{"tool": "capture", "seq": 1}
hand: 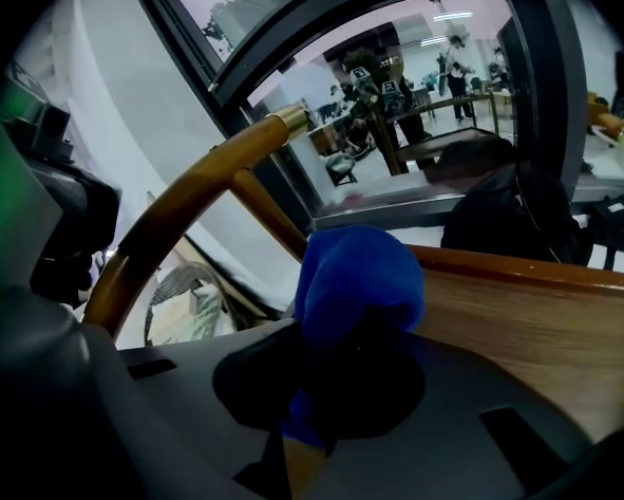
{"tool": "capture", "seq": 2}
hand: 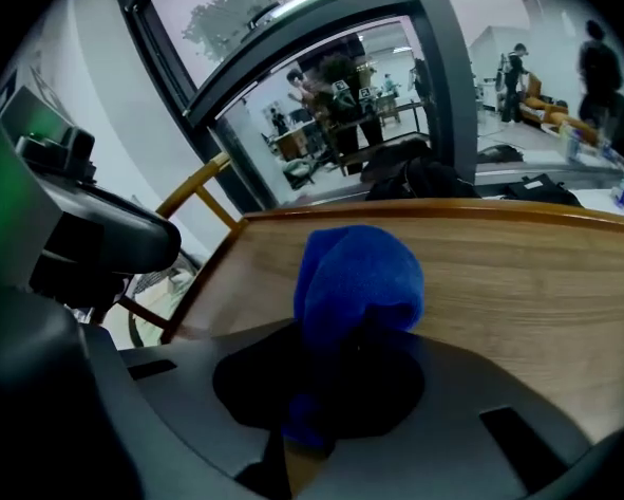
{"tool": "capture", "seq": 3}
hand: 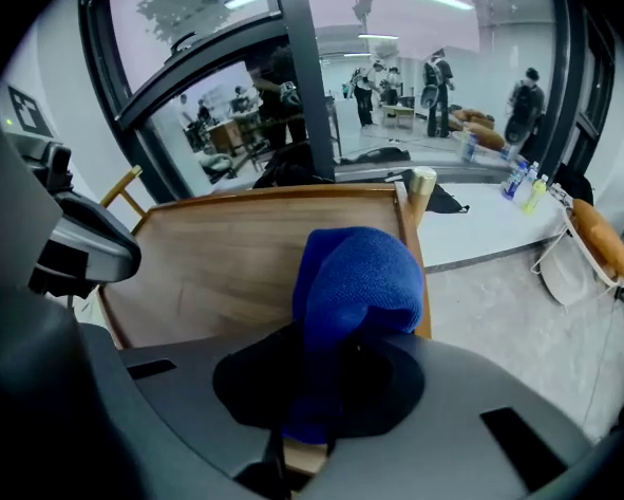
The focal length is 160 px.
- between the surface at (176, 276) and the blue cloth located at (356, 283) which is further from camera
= surface at (176, 276)
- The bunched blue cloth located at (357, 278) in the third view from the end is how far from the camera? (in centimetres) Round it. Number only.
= 8
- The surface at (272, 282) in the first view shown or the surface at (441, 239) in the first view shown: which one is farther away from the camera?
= surface at (272, 282) in the first view shown
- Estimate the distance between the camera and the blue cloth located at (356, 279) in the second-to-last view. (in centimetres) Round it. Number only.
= 8
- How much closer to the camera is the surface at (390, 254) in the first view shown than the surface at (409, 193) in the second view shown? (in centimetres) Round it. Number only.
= 30
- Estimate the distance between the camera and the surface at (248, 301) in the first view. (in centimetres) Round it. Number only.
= 90
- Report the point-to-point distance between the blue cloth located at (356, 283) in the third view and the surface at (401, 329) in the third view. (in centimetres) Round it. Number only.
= 4
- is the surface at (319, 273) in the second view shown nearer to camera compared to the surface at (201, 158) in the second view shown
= Yes
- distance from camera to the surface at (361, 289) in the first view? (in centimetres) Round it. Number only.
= 8
